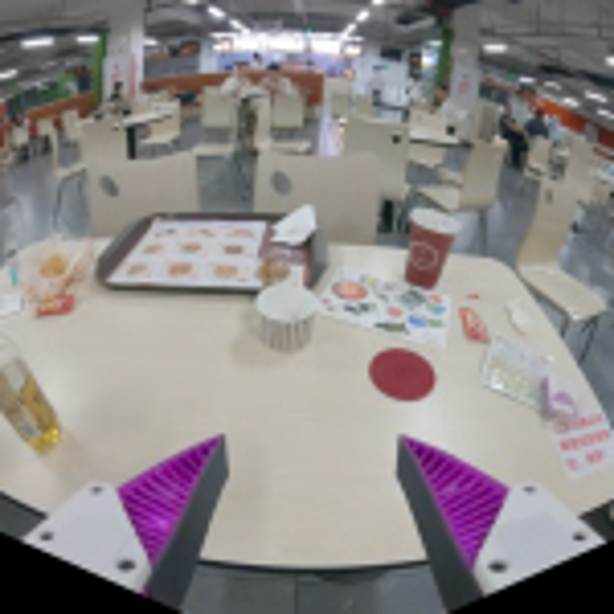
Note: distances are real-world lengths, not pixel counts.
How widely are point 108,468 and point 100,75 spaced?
294.34 inches

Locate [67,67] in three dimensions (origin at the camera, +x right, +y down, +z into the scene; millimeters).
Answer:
(-5107, -5041, 4783)

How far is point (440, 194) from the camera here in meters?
2.072

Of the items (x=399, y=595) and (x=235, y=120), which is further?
(x=235, y=120)

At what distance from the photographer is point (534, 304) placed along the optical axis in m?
0.615

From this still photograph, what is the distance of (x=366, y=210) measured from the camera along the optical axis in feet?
3.302

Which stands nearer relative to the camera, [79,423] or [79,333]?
[79,423]

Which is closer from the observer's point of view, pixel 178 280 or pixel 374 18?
pixel 178 280

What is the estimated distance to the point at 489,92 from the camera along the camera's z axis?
565.8 centimetres

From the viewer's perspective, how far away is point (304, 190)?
3.048 feet

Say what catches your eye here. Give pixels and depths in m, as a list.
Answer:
- white cup (284, 317): 0.482 m

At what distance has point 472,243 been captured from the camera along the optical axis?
8.902 ft

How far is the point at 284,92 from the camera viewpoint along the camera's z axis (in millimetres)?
3981

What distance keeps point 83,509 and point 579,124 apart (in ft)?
28.786

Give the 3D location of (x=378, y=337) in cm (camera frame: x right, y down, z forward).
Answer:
(10.4, 4.5, 51.5)

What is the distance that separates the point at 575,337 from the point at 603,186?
250.1cm

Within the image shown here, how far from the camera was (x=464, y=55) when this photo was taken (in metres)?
4.702

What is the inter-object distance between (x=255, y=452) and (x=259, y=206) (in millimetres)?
706
